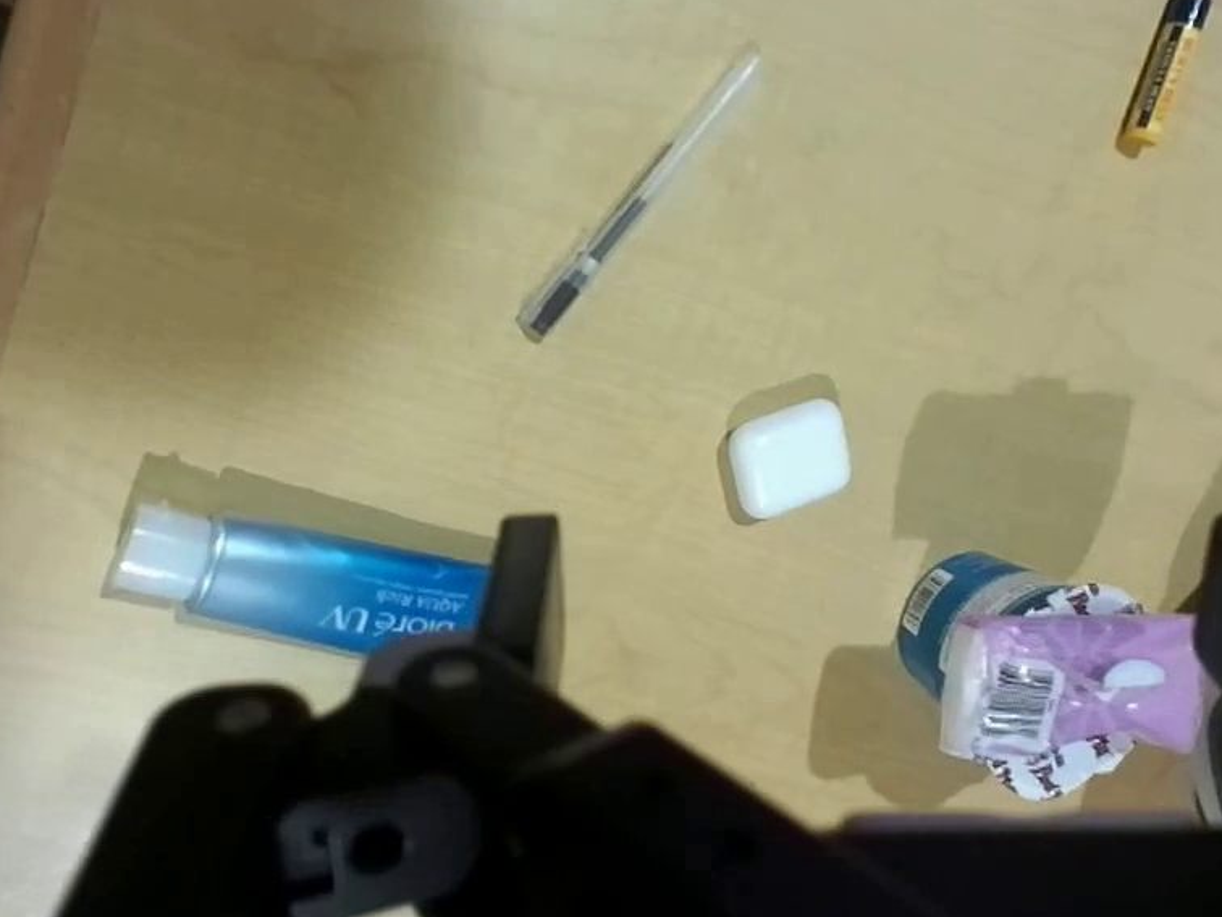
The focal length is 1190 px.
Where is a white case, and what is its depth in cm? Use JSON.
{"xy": [791, 456], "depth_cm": 50.1}
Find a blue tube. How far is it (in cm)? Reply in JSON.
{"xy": [319, 584], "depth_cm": 43.6}
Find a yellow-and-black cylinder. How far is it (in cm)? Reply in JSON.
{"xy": [1161, 76], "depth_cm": 53.0}
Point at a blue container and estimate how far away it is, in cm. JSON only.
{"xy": [972, 587], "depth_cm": 53.9}
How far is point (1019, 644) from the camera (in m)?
0.456
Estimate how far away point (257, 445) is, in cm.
43.7
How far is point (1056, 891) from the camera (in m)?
0.089
